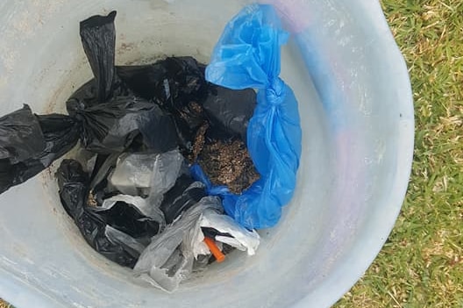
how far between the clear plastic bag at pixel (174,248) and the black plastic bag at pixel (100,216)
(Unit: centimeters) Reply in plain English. About 8.3 cm apart.
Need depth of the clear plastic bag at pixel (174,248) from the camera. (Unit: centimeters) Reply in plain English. Maybe 96.7 cm.
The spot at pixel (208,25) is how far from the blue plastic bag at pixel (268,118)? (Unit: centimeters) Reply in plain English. Just about 14.3 cm.
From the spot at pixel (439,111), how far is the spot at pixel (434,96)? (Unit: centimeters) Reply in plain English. About 1.9 cm.
